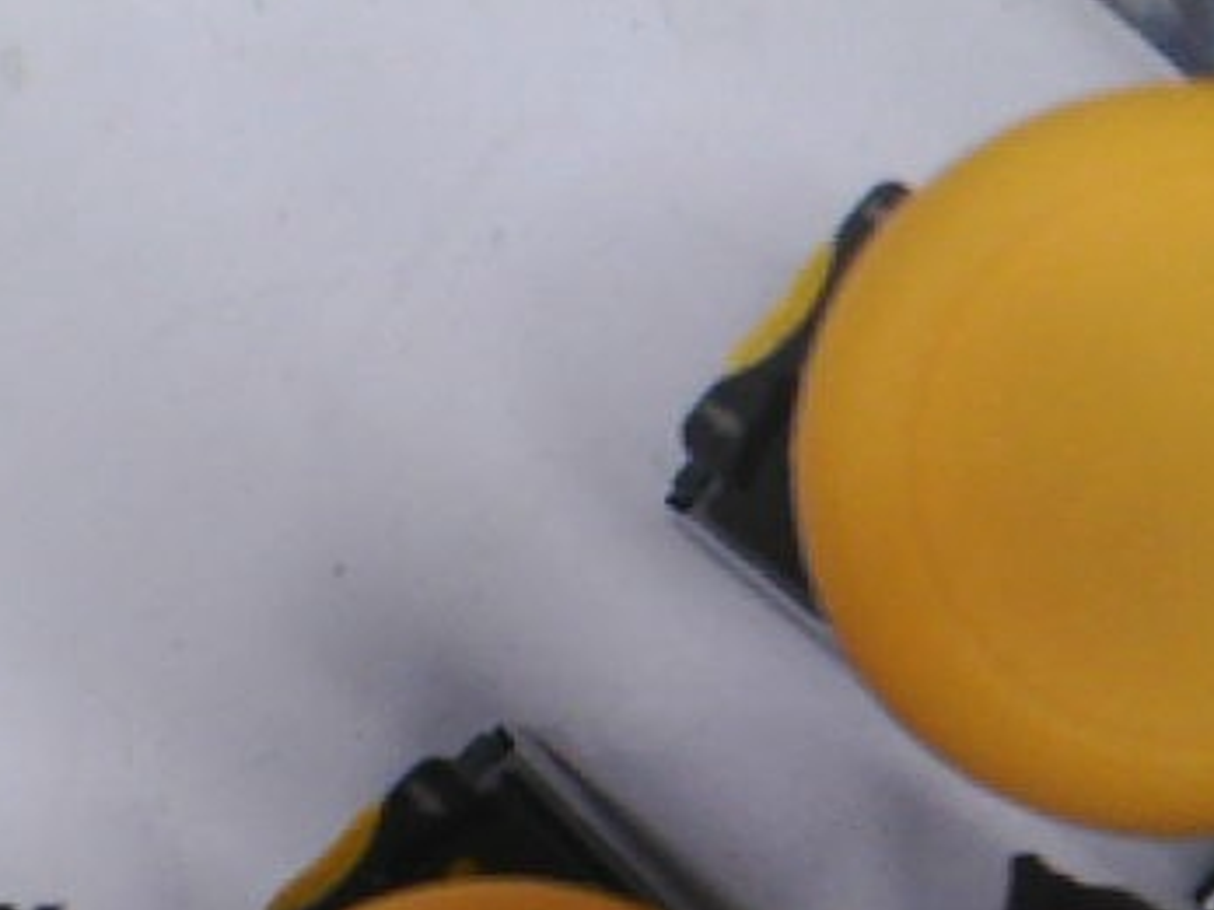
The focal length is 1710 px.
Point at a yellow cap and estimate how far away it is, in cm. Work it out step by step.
Location: (1191, 411)
Endpoints: (1184, 85), (1184, 831)
Span in pixels = 831 - 85 = 746 px
Physical span: about 3.8 cm
Distance from the camera = focal length * physical span / span in pixels = 1710 * 3.8 / 746 = 8.7 cm
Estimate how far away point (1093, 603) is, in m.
0.09
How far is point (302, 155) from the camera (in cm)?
16.4
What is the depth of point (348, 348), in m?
0.16
